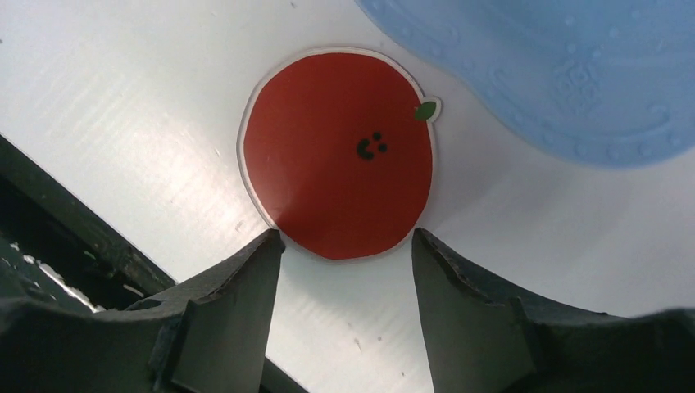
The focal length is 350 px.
Operator: How wide is the red disc, for grasping purposes? (Unit: cm) Answer in JSON.
Robot: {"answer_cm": 7.7}
